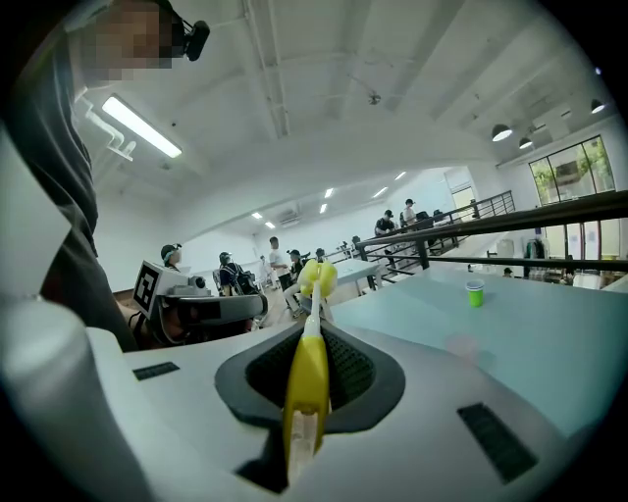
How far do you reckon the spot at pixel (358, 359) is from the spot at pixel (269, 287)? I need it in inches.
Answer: 229.6 inches.
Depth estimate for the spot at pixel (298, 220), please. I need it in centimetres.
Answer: 568.6 centimetres.
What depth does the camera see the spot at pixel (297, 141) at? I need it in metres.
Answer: 2.517 metres.
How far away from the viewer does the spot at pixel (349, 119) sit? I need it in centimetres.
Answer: 249.6 centimetres.
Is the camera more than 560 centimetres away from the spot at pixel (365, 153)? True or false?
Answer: False.
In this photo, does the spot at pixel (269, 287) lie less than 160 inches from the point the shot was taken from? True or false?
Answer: False.
